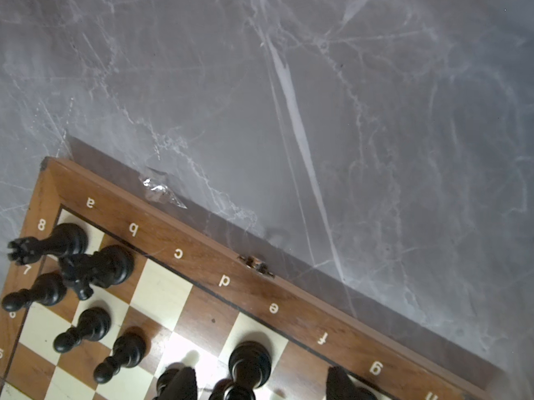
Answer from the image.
Hand placement for shoving the knight toward the gripper: left or right side of it, from the camera's view? Return JSON.
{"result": "left"}
Would the NumPy slice img[:, :img.shape[1] // 2] include the knight? Return JSON.
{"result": "yes"}
